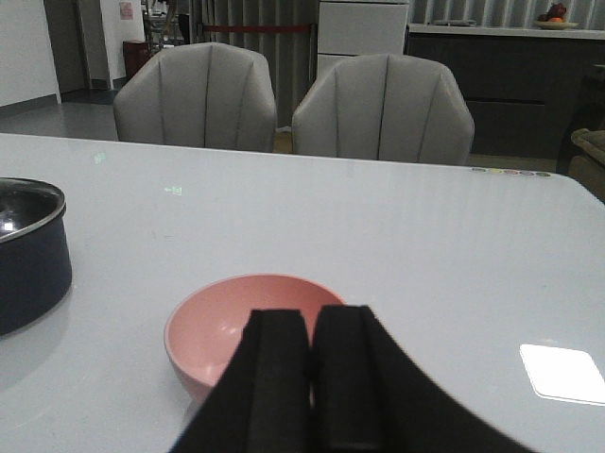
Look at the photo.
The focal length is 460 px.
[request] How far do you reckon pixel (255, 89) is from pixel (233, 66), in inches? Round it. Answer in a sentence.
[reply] They're about 4 inches apart.
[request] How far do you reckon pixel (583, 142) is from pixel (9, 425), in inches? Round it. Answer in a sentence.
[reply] They're about 56 inches apart.
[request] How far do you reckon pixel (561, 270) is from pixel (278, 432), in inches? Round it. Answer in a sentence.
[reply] They're about 21 inches apart.
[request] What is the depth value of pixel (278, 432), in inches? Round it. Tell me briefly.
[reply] 3 inches.
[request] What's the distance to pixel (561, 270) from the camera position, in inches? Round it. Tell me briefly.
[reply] Close to 21 inches.
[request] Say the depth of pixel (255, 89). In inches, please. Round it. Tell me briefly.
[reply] Roughly 48 inches from the viewpoint.
